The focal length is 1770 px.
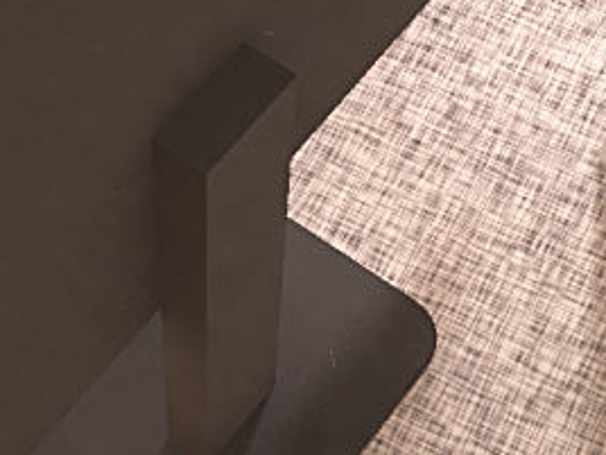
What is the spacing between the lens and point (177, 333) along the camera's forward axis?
2.494 feet

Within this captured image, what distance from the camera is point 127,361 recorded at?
0.889m

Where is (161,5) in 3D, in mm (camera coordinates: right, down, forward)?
(-47, -73, 582)

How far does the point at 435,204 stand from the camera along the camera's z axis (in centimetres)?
95.4

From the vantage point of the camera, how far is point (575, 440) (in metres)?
0.890

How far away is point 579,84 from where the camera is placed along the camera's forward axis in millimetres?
997

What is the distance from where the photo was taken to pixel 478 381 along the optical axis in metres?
0.903

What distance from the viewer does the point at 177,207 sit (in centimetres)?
66.5

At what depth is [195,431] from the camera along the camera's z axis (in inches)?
32.96

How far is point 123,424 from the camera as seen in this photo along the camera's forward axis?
872 millimetres
